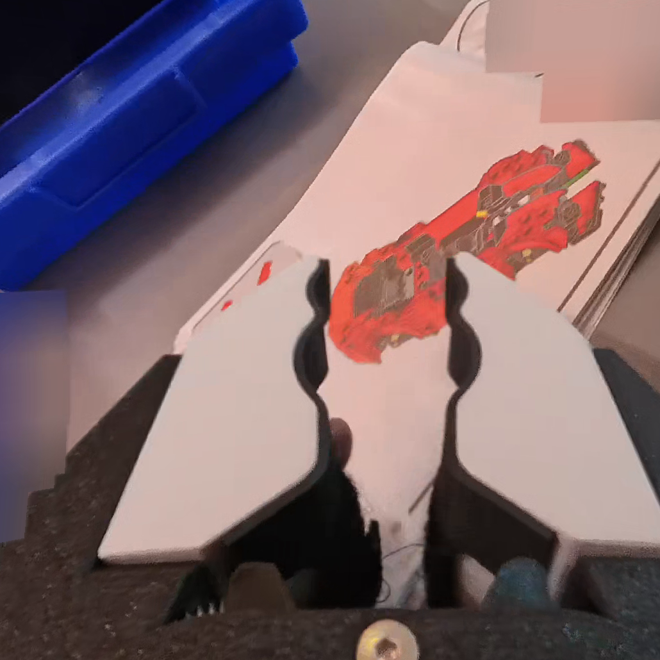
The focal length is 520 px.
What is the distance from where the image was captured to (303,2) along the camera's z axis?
11.32 inches

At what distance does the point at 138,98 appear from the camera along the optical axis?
219mm

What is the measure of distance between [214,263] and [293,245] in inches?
1.56

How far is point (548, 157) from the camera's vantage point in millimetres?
180

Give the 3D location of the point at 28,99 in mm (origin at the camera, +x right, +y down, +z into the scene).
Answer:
(-184, -146, 336)

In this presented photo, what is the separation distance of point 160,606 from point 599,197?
17.3cm

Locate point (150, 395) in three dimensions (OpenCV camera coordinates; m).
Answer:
(-0.029, 0.010, 0.090)

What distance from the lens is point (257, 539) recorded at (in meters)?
0.070

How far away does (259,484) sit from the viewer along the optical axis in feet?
0.242

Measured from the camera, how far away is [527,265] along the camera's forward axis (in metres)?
0.176

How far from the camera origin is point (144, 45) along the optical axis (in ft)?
1.064

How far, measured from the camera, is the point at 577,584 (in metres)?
0.062

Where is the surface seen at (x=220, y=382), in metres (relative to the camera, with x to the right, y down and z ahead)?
(-0.018, 0.008, 0.092)

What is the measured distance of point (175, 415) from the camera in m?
0.086
